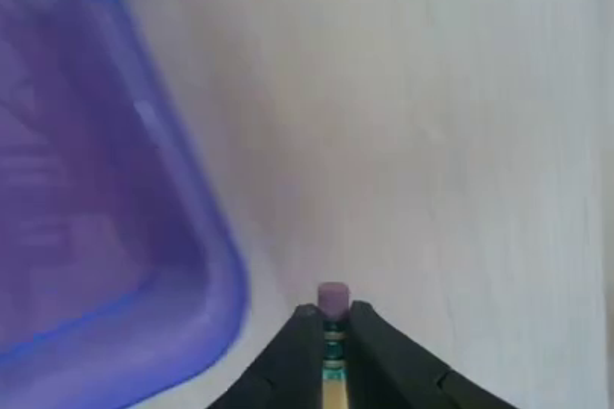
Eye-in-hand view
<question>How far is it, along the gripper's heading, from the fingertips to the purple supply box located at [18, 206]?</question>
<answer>Looks like 20 mm.</answer>
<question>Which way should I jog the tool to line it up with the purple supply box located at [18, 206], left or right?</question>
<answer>Left for the purple supply box located at [18, 206].</answer>
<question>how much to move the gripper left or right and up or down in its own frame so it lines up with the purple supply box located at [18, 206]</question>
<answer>You'd move 74 mm to the left and 24 mm up.</answer>
